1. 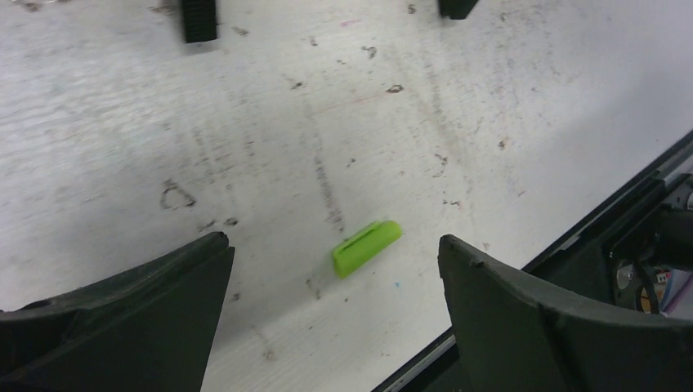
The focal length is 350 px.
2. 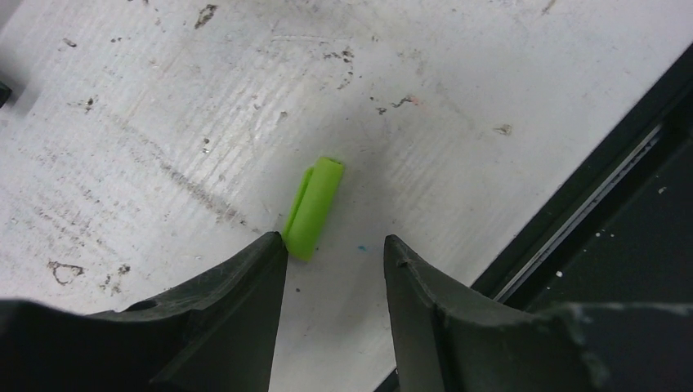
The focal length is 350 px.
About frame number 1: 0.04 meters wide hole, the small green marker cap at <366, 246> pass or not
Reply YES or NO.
YES
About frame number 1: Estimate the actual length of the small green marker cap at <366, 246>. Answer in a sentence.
I'd say 0.043 meters.
